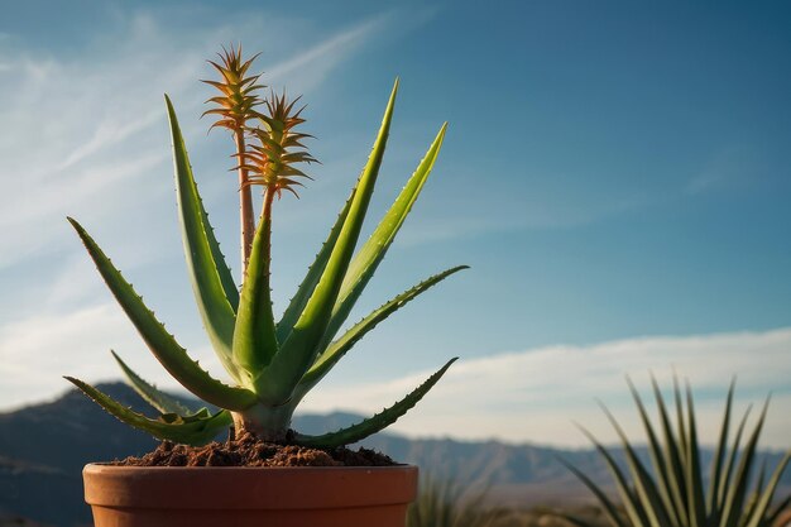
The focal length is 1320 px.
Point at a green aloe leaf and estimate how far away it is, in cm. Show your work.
Location: (326, 286)
Edges: (273, 402), (397, 81)
Apparent size = sqrt((397 - 273)^2 + (402 - 81)^2) = 344 px
Physical size ≈ 30.3 cm
Depth = focal length * physical size / apparent size = 1320 * 30.3 / 344 = 116.3 cm
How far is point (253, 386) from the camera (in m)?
1.205
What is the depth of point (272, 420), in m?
1.224
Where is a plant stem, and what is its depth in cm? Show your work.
Location: (244, 204)
Edges: (240, 128), (243, 278)
Apparent size = sqrt((243 - 240)^2 + (278 - 128)^2) = 150 px
Physical size ≈ 14.4 cm
Depth = focal length * physical size / apparent size = 1320 * 14.4 / 150 = 126.7 cm
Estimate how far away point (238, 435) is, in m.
1.221
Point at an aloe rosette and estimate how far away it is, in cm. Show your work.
Location: (249, 307)
Edges: (196, 444), (397, 84)
Apparent size = sqrt((397 - 196)^2 + (444 - 84)^2) = 412 px
Physical size ≈ 37.9 cm
Depth = focal length * physical size / apparent size = 1320 * 37.9 / 412 = 121.4 cm
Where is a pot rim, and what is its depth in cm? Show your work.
Location: (249, 487)
Edges: (85, 487), (416, 487)
Apparent size = 416 - 85 = 331 px
Physical size ≈ 28.1 cm
Depth = focal length * physical size / apparent size = 1320 * 28.1 / 331 = 112.1 cm
